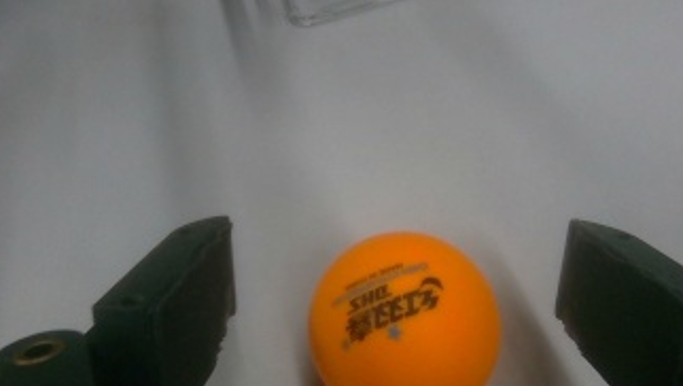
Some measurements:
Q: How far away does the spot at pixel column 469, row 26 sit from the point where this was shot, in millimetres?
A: 180 millimetres
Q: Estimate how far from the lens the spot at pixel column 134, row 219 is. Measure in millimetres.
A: 148 millimetres
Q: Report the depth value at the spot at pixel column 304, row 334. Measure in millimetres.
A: 120 millimetres
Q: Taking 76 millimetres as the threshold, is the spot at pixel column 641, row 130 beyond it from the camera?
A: yes
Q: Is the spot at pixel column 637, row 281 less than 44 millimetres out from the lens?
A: no
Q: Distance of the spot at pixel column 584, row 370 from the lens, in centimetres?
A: 11 centimetres
